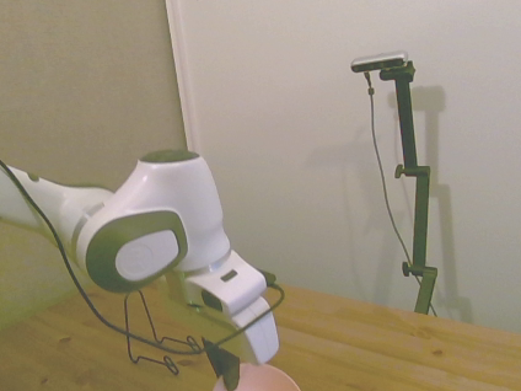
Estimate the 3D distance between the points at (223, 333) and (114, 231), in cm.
20.4
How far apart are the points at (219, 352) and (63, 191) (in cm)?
28.7
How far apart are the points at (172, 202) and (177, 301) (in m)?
0.190
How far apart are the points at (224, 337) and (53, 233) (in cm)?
24.1
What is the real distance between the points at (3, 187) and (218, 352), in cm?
33.6
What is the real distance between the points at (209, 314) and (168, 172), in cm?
19.5
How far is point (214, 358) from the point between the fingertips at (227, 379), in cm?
4.6
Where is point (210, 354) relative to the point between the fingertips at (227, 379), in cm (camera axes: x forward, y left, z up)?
-1.7, 2.4, 4.0
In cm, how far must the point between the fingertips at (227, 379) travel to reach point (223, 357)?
6.1
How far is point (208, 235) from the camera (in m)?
0.552
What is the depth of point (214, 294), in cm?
53.7
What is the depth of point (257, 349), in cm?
55.1
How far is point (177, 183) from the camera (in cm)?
51.6
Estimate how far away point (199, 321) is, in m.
0.626
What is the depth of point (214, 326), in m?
0.601
